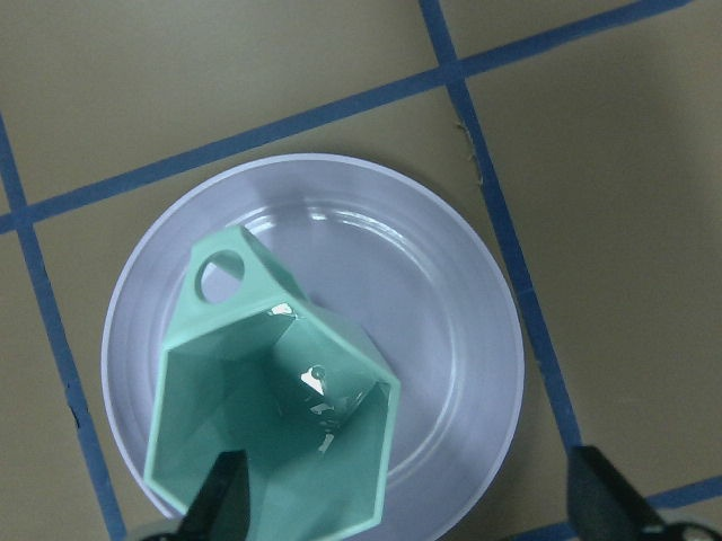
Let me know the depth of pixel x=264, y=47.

About 10.8 inches.

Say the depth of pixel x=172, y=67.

About 10.9 inches.

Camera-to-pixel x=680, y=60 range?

About 10.3 inches.

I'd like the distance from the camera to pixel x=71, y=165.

About 11.0 inches.

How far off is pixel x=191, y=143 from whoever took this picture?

About 10.9 inches.

